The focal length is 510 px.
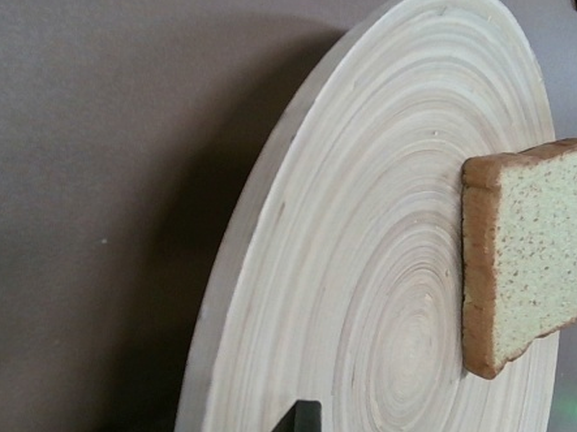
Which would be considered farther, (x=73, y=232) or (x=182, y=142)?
(x=182, y=142)

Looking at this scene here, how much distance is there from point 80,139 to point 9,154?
16 millimetres

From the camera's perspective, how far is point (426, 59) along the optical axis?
0.575 ft

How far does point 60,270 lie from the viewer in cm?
11.8

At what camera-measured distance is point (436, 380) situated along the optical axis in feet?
0.802

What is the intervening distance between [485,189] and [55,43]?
0.613ft

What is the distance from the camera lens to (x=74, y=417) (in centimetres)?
12.1

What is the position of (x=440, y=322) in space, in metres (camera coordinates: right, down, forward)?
(0.075, 0.052, 0.243)

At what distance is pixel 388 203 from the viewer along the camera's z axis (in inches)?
7.49

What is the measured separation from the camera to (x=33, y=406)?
4.48 inches

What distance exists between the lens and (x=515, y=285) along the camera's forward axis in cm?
25.3

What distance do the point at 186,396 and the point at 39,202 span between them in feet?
0.180

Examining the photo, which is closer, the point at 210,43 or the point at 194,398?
the point at 194,398

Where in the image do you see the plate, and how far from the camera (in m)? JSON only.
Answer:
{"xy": [365, 247], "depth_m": 0.180}

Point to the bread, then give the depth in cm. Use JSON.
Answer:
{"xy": [547, 247], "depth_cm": 26.4}

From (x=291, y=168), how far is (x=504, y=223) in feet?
0.535

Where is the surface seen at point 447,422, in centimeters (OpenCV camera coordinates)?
(8.2, 10.7, 25.2)

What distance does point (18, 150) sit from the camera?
0.361ft

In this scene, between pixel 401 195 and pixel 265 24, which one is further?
pixel 401 195
